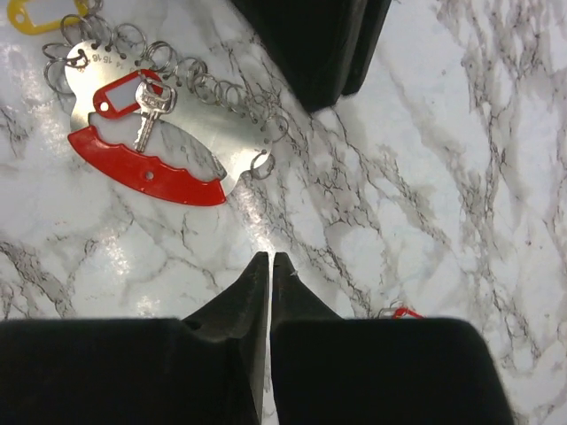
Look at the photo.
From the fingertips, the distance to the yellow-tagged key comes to 231 millimetres.
